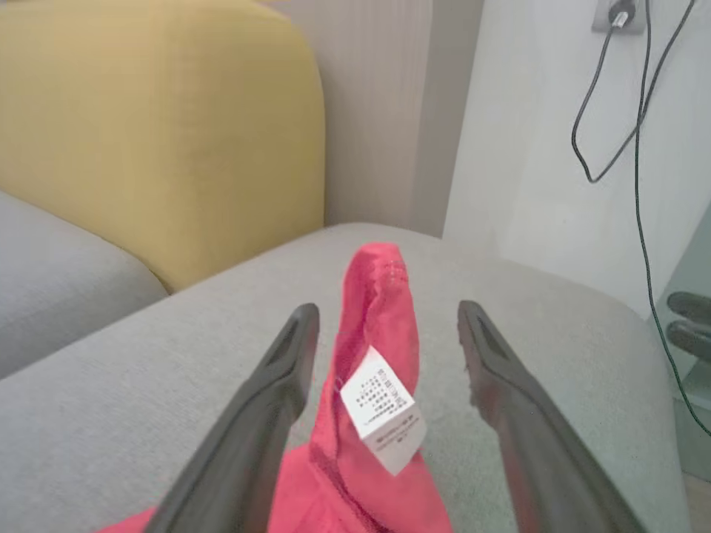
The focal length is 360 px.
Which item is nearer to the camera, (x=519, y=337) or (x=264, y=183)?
(x=519, y=337)

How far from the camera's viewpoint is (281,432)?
0.250 feet

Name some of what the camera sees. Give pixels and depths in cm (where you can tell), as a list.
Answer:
- care label (381, 411)
- yellow back cushion (134, 134): 50.2 cm

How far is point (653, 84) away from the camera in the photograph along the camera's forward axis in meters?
0.580

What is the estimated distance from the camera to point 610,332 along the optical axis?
37.9 centimetres

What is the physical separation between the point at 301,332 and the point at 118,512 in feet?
0.612

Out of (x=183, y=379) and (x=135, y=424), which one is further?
(x=183, y=379)

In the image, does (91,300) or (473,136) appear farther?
(473,136)

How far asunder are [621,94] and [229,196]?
27.53 inches

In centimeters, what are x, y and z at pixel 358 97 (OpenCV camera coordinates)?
(0.6, -30.0, 65.4)

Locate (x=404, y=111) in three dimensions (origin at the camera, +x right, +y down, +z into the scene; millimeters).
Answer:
(84, -265, 622)

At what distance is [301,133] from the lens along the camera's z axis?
0.626 m

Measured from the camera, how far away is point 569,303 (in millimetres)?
430

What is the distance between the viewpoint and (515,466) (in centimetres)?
6.3

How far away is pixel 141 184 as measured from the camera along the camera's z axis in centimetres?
52.9

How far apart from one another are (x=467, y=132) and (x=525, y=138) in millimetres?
121

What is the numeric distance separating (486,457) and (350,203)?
57.4cm

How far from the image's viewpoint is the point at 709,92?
526 millimetres
